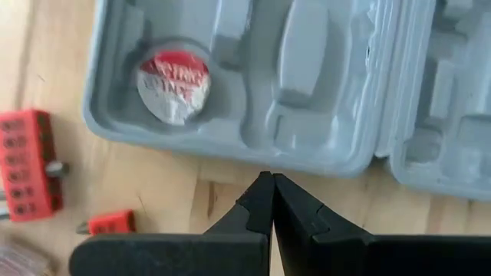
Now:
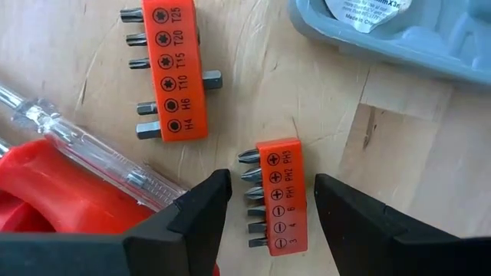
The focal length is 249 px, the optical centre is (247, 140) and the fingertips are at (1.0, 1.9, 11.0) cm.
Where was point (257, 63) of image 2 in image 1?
[103, 154]
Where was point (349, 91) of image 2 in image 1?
[187, 171]
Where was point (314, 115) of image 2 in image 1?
[157, 191]
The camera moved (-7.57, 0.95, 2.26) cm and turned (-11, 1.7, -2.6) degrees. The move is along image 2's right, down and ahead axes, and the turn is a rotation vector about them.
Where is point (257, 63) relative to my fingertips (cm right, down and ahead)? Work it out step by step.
In image 1: (103, 154)
Lens distortion: small
Corrected for the turn = (103, 154) rotated by (11, -1.7, 2.6) degrees = (92, 99)
Shift in x = 92 - 257 = -165 px
Pixels from centre = 92 - 247 = -155 px
Depth = (focal length * move right - pixels from centre * move ahead) / shift = (249 * (-7.57) - (-155) * 2.26) / (-165) = (-1884.93 - (-350.3)) / (-165) = -1534.63 / (-165) = 9.3 cm
Right of the camera = (x - centre x) * depth / focal length = (257 - 247) * 9.3 / 249 = 0.4 cm
Down from the camera = (y - centre y) * depth / focal length = (63 - 140) * 9.3 / 249 = -2.9 cm
From the fingertips = (right, down, depth) - fingertips = (0.4, -2.9, 9.3) - (1.0, 1.9, 11.0) = (-0.6, -4.8, -1.7) cm
Is that point where the fingertips would close? no
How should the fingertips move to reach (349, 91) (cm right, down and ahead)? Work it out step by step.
In image 1: (187, 171)
Lens distortion: small
Corrected for the turn = (187, 171) rotated by (11, -1.7, 2.6) degrees = (179, 120)
Shift in x = 179 - 349 = -170 px
Pixels from centre = 179 - 247 = -68 px
Depth = (focal length * move right - pixels from centre * move ahead) / shift = (249 * (-7.57) - (-68) * 2.26) / (-170) = (-1884.93 - (-153.68)) / (-170) = -1731.25 / (-170) = 10.2 cm
Right of the camera = (x - centre x) * depth / focal length = (349 - 247) * 10.2 / 249 = 4.2 cm
Down from the camera = (y - centre y) * depth / focal length = (91 - 140) * 10.2 / 249 = -2.0 cm
From the fingertips = (right, down, depth) - fingertips = (4.2, -2.0, 10.2) - (1.0, 1.9, 11.0) = (3.2, -3.9, -0.8) cm
Is that point where the fingertips would close? no
